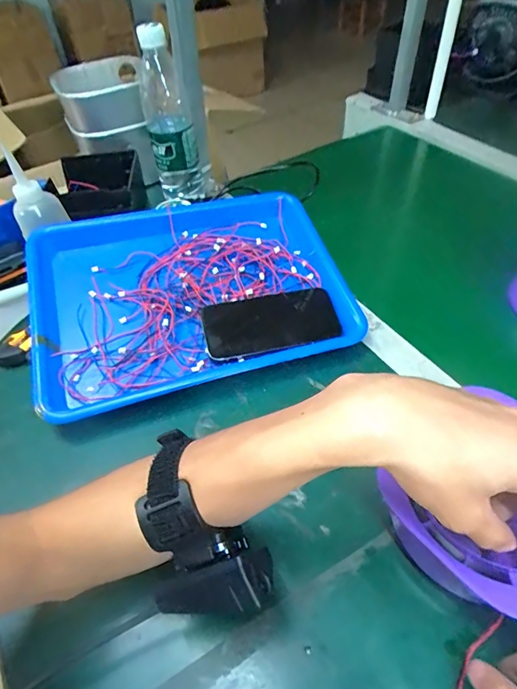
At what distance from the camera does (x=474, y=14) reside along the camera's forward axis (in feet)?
2.619

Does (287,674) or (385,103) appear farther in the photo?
(385,103)

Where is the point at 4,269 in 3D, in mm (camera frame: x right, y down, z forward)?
(-325, -96, 553)

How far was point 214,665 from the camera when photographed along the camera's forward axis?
290 millimetres

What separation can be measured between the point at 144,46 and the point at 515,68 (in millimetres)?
726

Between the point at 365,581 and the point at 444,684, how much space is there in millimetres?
72

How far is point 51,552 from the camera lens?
0.845 ft

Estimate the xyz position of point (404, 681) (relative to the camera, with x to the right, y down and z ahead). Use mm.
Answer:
(94, 216, 278)

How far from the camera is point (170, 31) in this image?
52.4 centimetres

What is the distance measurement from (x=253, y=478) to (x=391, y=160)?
850 millimetres

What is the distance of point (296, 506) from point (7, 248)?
0.509 m

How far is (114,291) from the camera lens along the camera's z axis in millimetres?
490

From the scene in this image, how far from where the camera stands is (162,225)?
1.775 feet

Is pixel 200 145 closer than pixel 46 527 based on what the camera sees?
No

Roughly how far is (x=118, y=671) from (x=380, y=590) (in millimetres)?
189

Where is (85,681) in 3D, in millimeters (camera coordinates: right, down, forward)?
(-116, 225, 290)

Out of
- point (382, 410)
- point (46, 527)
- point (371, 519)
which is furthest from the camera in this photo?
point (371, 519)

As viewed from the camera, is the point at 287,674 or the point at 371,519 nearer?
the point at 287,674

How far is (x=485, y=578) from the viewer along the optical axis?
259 mm

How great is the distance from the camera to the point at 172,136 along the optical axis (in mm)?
587

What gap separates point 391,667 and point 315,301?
32.1 cm

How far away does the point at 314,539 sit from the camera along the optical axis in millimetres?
336

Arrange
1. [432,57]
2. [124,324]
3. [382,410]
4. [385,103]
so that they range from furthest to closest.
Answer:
[385,103] > [432,57] > [124,324] > [382,410]
